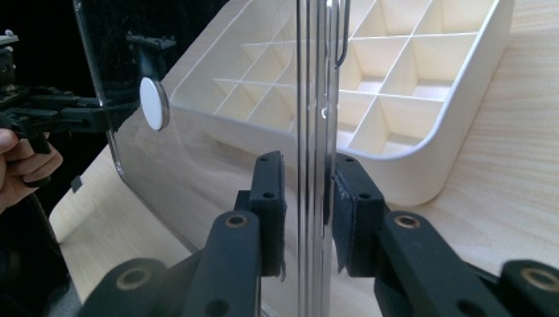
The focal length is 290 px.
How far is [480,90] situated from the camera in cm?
20.6

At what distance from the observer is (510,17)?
0.715ft

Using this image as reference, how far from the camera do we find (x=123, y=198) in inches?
16.41

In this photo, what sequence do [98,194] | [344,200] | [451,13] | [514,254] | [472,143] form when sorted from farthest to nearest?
1. [98,194]
2. [451,13]
3. [472,143]
4. [514,254]
5. [344,200]

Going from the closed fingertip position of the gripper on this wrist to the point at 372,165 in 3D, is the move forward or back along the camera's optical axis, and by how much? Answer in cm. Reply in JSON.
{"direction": "forward", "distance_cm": 4.9}

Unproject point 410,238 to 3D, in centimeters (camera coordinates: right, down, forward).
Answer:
(3.0, 1.8, 6.4)

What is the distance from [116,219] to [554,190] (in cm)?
45.5

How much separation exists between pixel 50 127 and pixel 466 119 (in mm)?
356

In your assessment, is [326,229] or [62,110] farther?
[62,110]

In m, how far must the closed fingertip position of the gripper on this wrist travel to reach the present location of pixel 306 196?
0.02

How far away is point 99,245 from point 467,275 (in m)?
0.44

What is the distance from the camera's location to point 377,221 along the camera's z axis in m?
0.07

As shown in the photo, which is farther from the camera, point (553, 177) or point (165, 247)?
point (165, 247)

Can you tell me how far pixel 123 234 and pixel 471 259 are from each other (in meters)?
0.38

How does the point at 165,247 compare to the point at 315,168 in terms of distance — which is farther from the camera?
the point at 165,247

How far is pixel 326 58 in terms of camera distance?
7.7 centimetres

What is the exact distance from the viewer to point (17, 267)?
42.4 centimetres

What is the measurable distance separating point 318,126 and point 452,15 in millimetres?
257

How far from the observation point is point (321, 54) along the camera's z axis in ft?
0.25

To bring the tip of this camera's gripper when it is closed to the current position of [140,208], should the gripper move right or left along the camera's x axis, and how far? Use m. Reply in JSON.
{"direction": "left", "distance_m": 0.194}

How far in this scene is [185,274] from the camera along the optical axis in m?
0.06

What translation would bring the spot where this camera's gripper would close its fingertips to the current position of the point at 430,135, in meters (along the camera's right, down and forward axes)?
(0.067, -0.018, 0.031)

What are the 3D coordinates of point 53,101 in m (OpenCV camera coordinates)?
(-0.238, -0.060, 0.300)

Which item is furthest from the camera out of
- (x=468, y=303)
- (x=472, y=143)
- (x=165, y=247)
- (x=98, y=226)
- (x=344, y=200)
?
(x=98, y=226)

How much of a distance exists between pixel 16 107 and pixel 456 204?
0.40 metres

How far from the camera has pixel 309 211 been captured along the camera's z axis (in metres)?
0.09

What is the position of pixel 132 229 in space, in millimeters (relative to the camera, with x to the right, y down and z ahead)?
(-186, 90, 363)
